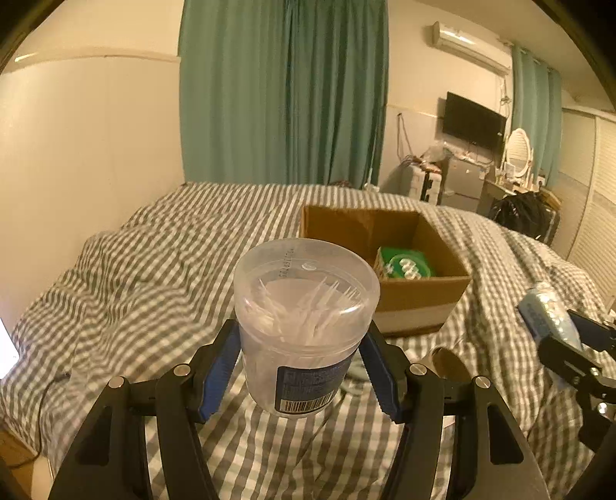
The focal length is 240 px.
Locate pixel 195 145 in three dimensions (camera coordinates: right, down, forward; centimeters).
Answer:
(-44.1, -49.8, 84.6)

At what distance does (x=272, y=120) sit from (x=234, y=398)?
193.2cm

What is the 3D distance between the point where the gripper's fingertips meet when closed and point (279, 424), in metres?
0.145

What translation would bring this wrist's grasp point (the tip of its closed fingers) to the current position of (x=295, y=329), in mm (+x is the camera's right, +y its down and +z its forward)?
(-1, -12, -51)

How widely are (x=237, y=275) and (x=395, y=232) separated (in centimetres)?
37.4

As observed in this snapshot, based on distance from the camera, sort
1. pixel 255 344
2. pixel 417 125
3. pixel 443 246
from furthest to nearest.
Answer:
pixel 417 125 → pixel 443 246 → pixel 255 344

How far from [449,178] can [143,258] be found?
6.837 ft

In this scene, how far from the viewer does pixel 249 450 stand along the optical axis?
161mm

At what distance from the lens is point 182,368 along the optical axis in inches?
2.92

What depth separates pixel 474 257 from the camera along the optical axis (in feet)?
1.375

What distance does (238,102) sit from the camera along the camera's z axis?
3.550 ft

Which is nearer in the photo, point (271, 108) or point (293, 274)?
point (293, 274)

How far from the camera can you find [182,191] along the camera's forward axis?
0.669m

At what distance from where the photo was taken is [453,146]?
171.7 centimetres

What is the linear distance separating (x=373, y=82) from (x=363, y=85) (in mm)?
111

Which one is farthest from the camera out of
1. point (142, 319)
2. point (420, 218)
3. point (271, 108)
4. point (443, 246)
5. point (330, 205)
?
point (271, 108)

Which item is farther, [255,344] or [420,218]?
[420,218]

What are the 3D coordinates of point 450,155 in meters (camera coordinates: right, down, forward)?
(1.291, -0.924, 1.563)

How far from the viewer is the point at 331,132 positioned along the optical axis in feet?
6.716

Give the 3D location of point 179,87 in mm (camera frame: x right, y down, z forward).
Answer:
(-416, -614, 574)

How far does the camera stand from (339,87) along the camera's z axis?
1.803 metres

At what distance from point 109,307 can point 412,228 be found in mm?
548

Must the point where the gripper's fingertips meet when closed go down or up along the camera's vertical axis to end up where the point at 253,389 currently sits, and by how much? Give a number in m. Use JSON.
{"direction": "down", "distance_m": 0.031}

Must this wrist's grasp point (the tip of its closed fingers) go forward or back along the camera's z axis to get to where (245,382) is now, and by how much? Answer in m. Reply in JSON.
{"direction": "forward", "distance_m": 0.098}

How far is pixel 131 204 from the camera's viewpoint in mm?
519

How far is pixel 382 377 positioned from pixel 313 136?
2.382 metres

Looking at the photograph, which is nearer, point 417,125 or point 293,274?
point 293,274
